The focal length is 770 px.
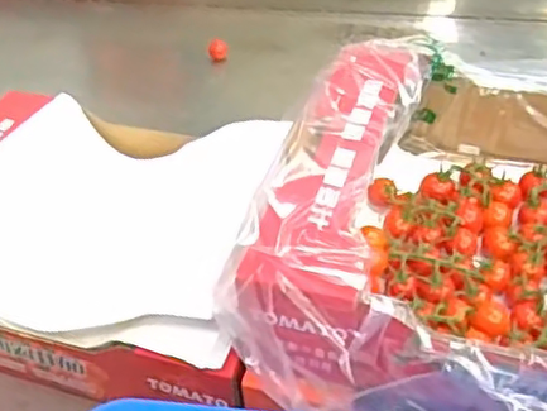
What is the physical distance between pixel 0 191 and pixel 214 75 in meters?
0.42

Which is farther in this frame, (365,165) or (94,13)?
(94,13)

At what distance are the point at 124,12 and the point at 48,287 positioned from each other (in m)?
0.65

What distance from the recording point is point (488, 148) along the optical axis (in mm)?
715

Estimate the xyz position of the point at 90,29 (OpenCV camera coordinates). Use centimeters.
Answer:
(-30.1, -28.8, 123.4)

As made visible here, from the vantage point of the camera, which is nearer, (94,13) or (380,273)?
(380,273)

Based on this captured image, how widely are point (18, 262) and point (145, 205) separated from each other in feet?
0.50

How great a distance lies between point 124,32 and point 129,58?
0.09 m

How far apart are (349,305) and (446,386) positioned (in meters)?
0.09

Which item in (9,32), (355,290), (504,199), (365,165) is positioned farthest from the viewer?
(9,32)

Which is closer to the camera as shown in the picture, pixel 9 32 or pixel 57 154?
pixel 57 154

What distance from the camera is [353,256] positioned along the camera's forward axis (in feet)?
1.62

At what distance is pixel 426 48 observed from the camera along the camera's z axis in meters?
0.69

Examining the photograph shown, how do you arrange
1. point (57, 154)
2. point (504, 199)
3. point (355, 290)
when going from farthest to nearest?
point (57, 154), point (504, 199), point (355, 290)

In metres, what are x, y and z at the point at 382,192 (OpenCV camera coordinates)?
(0.093, -0.011, 0.666)

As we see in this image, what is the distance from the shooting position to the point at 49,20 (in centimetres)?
126.7

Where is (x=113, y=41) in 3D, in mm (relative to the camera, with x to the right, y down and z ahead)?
(-256, -262, 1199)

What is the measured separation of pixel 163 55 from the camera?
1.15 meters

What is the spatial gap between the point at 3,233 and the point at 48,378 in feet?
0.52

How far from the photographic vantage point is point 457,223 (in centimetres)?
62.1

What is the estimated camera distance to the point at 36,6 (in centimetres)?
129.5

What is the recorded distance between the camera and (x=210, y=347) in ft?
1.88

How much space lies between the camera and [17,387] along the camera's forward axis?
2.291ft
